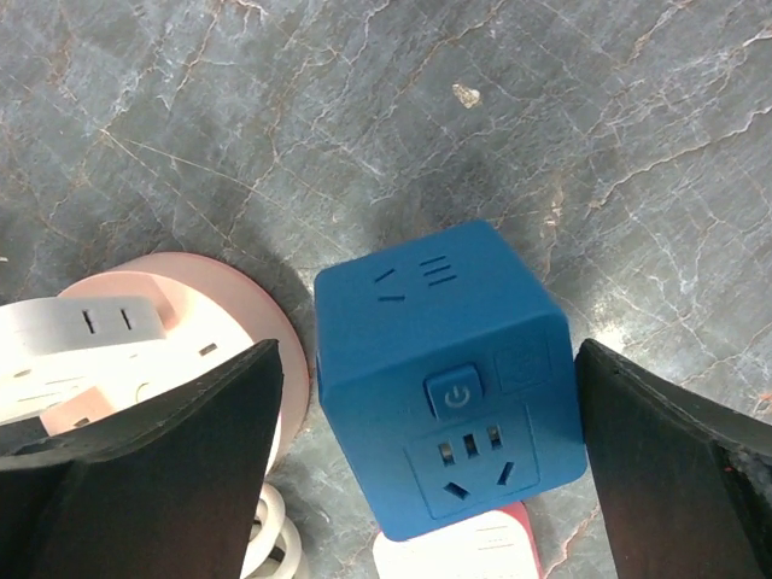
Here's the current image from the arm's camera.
finger-to-blue cube plug gap (centimeters):
3.2
